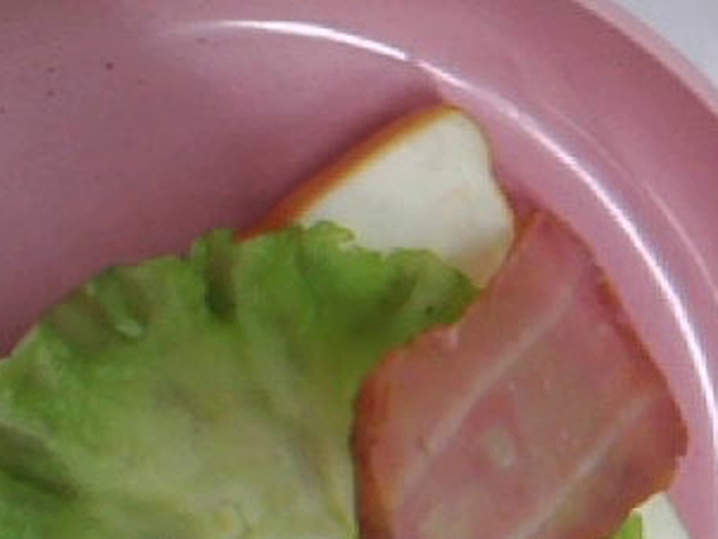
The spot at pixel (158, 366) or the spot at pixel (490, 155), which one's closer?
the spot at pixel (158, 366)
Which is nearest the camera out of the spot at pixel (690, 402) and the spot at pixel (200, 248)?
the spot at pixel (200, 248)
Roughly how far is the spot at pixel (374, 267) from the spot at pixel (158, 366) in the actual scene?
3.7 centimetres
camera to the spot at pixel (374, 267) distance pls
18.3 centimetres
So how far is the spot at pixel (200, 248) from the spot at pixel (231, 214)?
2.6 centimetres
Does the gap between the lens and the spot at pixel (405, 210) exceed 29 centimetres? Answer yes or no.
no
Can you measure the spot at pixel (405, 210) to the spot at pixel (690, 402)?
7.2 centimetres
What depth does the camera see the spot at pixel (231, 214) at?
19.6 centimetres
